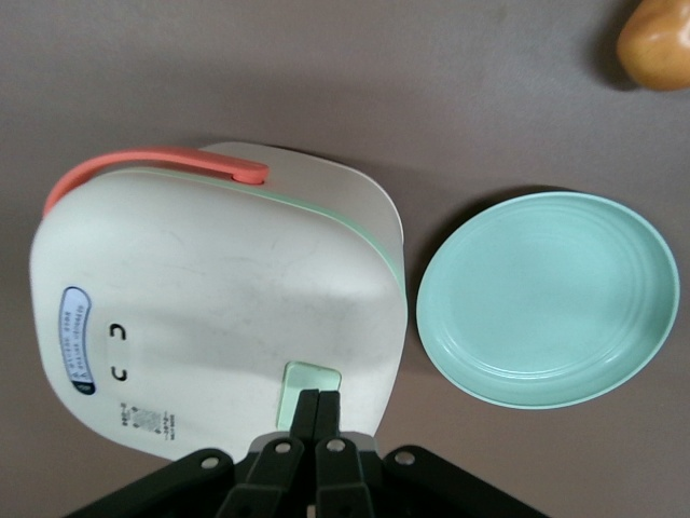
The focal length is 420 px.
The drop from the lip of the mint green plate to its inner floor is 0.7 inches.
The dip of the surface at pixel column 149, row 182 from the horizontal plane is 66°.
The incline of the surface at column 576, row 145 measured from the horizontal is 0°.
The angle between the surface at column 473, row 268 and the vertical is 83°.
